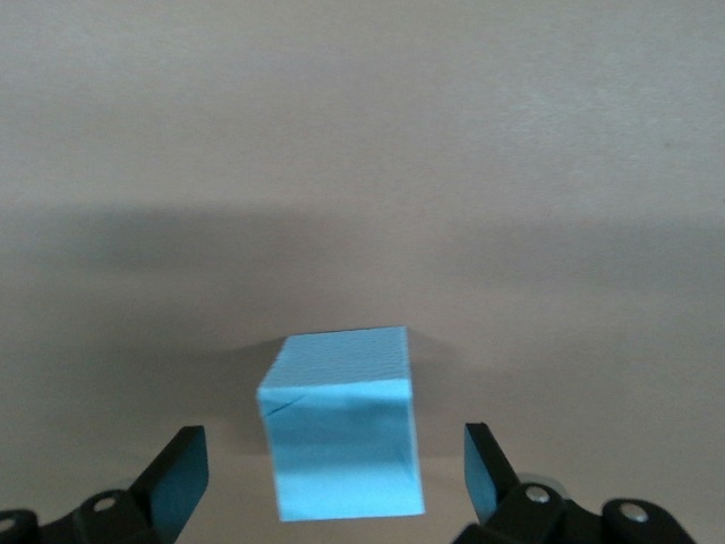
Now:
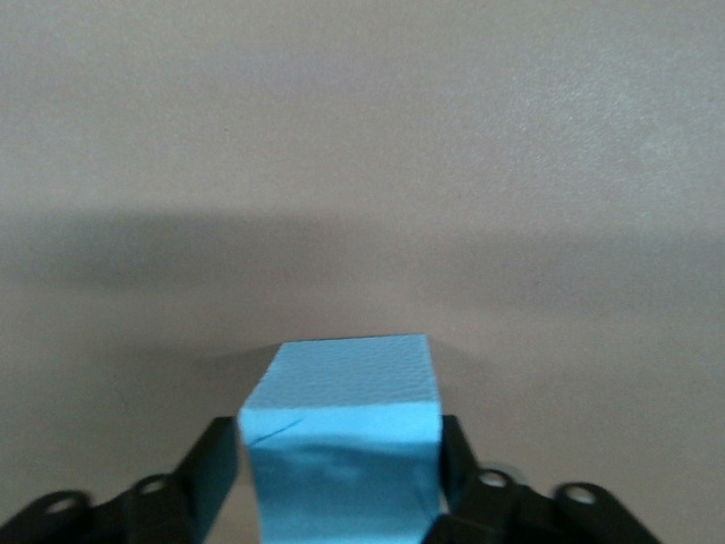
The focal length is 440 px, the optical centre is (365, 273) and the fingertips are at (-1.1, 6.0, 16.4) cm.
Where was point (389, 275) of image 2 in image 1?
[383, 268]
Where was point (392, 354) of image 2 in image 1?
[376, 343]
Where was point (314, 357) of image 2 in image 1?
[314, 347]
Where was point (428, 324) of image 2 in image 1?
[413, 315]
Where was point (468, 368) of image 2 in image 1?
[438, 353]
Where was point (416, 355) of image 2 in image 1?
[395, 343]
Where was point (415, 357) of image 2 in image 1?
[394, 345]
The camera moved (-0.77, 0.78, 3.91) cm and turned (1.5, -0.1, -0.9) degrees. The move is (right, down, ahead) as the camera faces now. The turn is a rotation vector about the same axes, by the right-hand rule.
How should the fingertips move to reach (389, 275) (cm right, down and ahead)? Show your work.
Same point in image 1: (383, 268)
Lens distortion: small
Without the rotation = (383, 268) rotated by (-1.5, 0.1, 0.9) degrees = (384, 280)
Shift in x = 384 − 389 = -5 px, too small to triangulate
Estimated depth ≈ 17.4 cm
Right of the camera = (x − centre x) × depth ÷ focal length = (389 − 365) × 17.4 ÷ 440 = 0.9 cm
Down from the camera = (y − centre y) × depth ÷ focal length = (275 − 273) × 17.4 ÷ 440 = 0.1 cm
From the fingertips = (right, down, depth) − fingertips = (0.9, 0.1, 17.4) − (-1.1, 6.0, 16.4) = (2.0, -5.9, 1.0) cm
Between the fingers? no
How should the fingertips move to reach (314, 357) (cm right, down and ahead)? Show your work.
Same point in image 1: (314, 347)
Lens distortion: small
Without the rotation = (314, 347) rotated by (-1.5, 0.1, 0.9) degrees = (313, 358)
Shift in x = 313 − 314 = -1 px, too small to triangulate
Estimated depth ≈ 16.1 cm
Right of the camera = (x − centre x) × depth ÷ focal length = (314 − 365) × 16.1 ÷ 440 = -1.9 cm
Down from the camera = (y − centre y) × depth ÷ focal length = (357 − 273) × 16.1 ÷ 440 = 3.1 cm
From the fingertips = (right, down, depth) − fingertips = (-1.9, 3.1, 16.1) − (-1.1, 6.0, 16.4) = (-0.8, -2.9, -0.3) cm
Between the fingers? no
